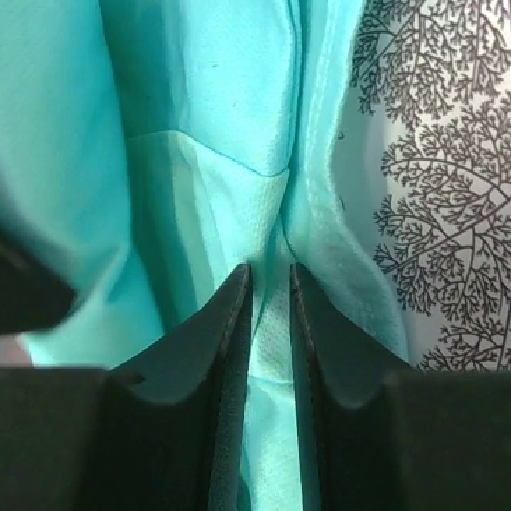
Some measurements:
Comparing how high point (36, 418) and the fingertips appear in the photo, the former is lower.
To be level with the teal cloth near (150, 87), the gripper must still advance 5.8 cm.
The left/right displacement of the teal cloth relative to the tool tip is 3.8 cm to the left.
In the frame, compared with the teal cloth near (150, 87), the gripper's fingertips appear lower.
